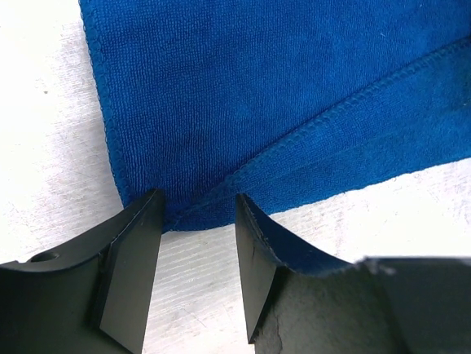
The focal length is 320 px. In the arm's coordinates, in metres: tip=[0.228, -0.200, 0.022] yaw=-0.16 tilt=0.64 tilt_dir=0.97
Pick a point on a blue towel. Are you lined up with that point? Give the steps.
Blue towel: at (287, 84)
Spot straight below the gripper: (194, 193)
Error right in the picture ≈ 0.044 m
Error up in the picture ≈ 0.051 m
Picture right, in the arm's axes = (cos(yaw), sin(yaw)) = (cos(-0.16), sin(-0.16)) = (0.987, -0.159)
Picture up, in the arm's axes = (-sin(yaw), cos(yaw)) = (0.159, 0.987)
Move = error right * picture right + error up * picture up = 0.044 * (0.987, -0.159) + 0.051 * (0.159, 0.987) = (0.052, 0.043) m
Goal = tip + move = (0.228, -0.200) + (0.052, 0.043) = (0.280, -0.157) m
Length of the move = sqrt(0.052^2 + 0.043^2) = 0.067 m
Lined up (within 0.02 m)? 0.067 >= 0.02, so no
